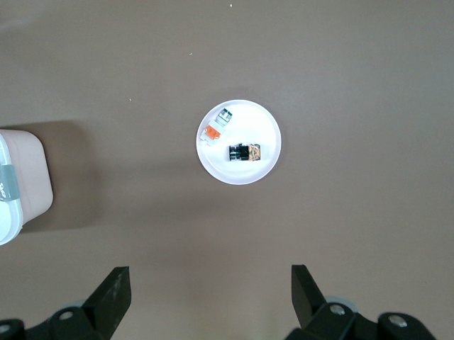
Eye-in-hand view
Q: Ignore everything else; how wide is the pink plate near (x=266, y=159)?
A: 186 mm
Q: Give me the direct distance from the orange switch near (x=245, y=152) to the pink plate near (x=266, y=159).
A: 51 mm
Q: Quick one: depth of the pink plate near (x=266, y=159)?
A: 614 mm
